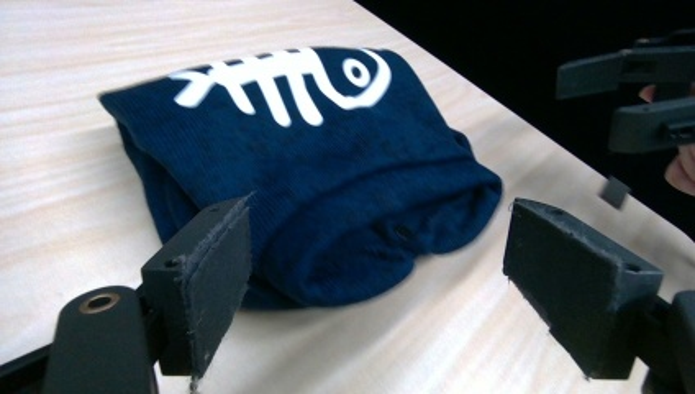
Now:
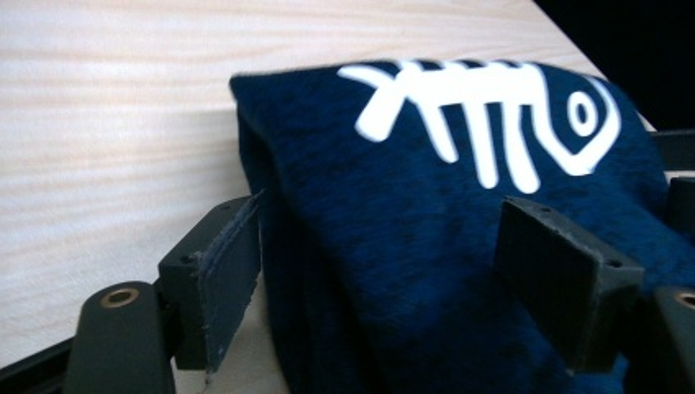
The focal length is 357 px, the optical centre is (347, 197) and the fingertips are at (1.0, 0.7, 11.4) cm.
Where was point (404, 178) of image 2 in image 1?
[219, 127]
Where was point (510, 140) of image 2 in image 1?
[297, 96]
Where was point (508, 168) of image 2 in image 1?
[299, 113]
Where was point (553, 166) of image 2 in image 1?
[335, 108]
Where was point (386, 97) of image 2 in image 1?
[199, 85]
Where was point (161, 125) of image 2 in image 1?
[63, 143]
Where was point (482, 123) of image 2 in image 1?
[273, 90]
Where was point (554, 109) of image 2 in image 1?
[332, 73]
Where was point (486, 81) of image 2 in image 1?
[273, 64]
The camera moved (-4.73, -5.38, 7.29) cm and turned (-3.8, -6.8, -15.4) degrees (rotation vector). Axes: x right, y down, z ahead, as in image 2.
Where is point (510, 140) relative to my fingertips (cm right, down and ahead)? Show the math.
Same point in image 1: (297, 96)
Lens distortion: small
Without the rotation = (297, 96) rotated by (3.8, 6.8, 15.4) degrees = (371, 67)
Parallax in x = 371 - 510 = -139 px
Pixels from centre = 371 - 347 = 24 px
Depth = (focal length * move right - pixels from centre * move ahead) / parallax = (357 * (-4.73) - 24 * 7.29) / (-139) = (-1688.61 - 174.96) / (-139) = -1863.57 / (-139) = 13.4 cm
Right of the camera = (x - centre x) * depth / focal length = (510 - 347) * 13.4 / 357 = 6.1 cm
Down from the camera = (y - centre y) * depth / focal length = (140 - 197) * 13.4 / 357 = -2.1 cm
From the fingertips = (right, down, depth) - fingertips = (6.1, -2.1, 13.4) - (1.0, 0.7, 11.4) = (5.1, -2.8, 2.0) cm
Is that point where the fingertips would close? no
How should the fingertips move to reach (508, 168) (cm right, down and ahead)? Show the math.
Same point in image 1: (299, 113)
Lens distortion: small
Without the rotation = (299, 113) rotated by (3.8, 6.8, 15.4) degrees = (368, 84)
Parallax in x = 368 - 508 = -140 px
Pixels from centre = 368 - 347 = 21 px
Depth = (focal length * move right - pixels from centre * move ahead) / parallax = (357 * (-4.73) - 21 * 7.29) / (-140) = (-1688.61 - 153.09) / (-140) = -1841.7 / (-140) = 13.2 cm
Right of the camera = (x - centre x) * depth / focal length = (508 - 347) * 13.2 / 357 = 6.0 cm
Down from the camera = (y - centre y) * depth / focal length = (168 - 197) * 13.2 / 357 = -1.1 cm
From the fingertips = (right, down, depth) - fingertips = (6.0, -1.1, 13.2) - (1.0, 0.7, 11.4) = (5.0, -1.8, 1.8) cm
Is that point where the fingertips would close? no
